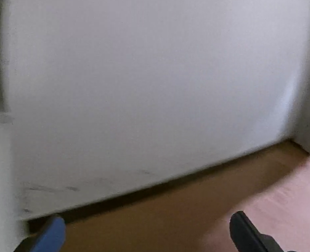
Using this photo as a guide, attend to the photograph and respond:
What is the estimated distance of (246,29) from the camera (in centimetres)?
90.8

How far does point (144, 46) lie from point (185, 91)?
284mm

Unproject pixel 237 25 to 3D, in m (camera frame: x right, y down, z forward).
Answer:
(0.408, -0.516, 0.868)

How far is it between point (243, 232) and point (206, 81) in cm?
89.1

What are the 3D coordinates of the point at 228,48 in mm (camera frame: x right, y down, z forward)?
(352, -392, 896)

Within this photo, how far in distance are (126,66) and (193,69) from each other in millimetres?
306

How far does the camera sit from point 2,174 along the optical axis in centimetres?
22.5

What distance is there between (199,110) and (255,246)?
92.0cm

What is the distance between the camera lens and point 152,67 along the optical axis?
0.74m

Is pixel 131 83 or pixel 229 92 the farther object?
pixel 229 92

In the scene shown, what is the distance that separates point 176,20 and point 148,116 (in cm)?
40.4

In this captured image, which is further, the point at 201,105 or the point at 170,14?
the point at 201,105

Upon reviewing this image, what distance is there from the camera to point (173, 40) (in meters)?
0.73

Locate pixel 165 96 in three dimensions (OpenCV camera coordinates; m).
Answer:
(0.042, -0.120, 0.827)

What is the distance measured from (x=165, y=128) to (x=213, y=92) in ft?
1.02

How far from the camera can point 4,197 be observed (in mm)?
190

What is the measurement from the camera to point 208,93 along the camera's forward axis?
3.130 ft

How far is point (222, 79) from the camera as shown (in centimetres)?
96.4

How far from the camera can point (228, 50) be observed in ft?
2.96

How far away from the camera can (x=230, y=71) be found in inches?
38.25
